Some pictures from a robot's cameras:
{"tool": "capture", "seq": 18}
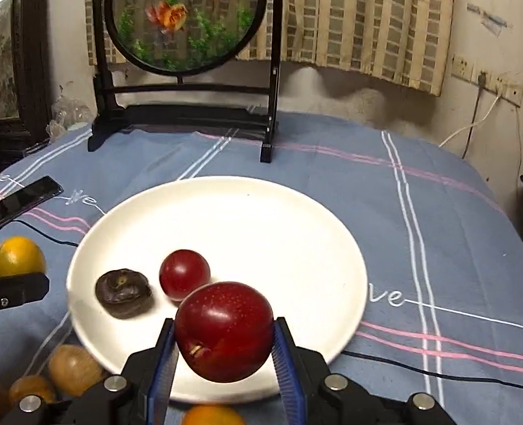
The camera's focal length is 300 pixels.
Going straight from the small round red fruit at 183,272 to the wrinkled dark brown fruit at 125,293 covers 5.0cm.
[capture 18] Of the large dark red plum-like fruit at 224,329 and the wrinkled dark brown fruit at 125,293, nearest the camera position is the large dark red plum-like fruit.
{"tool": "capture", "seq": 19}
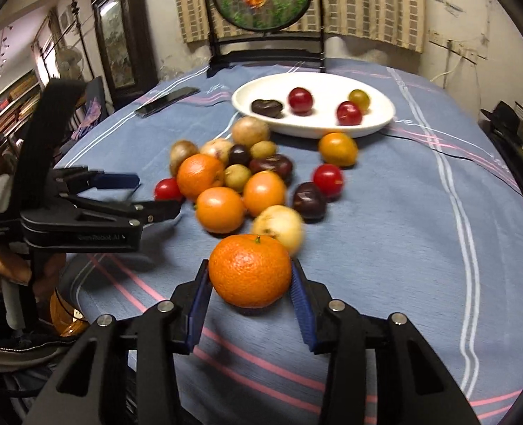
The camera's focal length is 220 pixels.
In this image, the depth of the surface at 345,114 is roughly 24.3cm.
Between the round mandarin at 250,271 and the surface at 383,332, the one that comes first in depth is the surface at 383,332.
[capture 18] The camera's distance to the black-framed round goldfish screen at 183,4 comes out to 41.6cm.
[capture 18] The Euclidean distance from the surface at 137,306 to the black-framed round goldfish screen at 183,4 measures 48.4cm.
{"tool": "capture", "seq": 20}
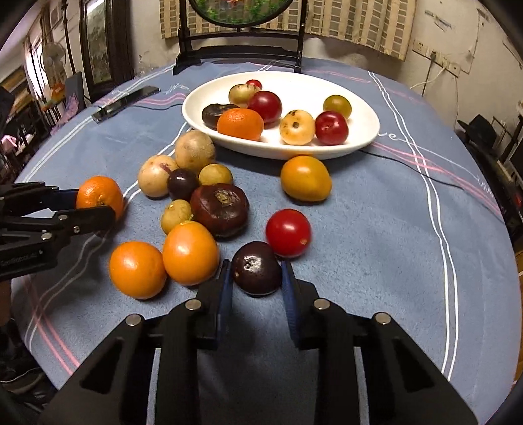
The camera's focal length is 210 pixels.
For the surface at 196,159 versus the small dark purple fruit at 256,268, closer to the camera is the small dark purple fruit at 256,268.
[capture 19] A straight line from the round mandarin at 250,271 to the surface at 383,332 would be 6.4cm long.
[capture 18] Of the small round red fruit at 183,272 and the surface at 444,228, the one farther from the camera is the surface at 444,228.
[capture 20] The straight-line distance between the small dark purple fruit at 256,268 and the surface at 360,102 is 28.4cm.
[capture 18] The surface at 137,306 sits 20.8cm from the camera.
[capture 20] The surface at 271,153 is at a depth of 16.8cm.
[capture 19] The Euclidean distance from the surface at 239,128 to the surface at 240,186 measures 8.2cm.
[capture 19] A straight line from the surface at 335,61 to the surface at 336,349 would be 78.2cm long.
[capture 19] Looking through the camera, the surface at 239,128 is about 23.3cm away.
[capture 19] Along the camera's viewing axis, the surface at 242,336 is 11.8cm out.
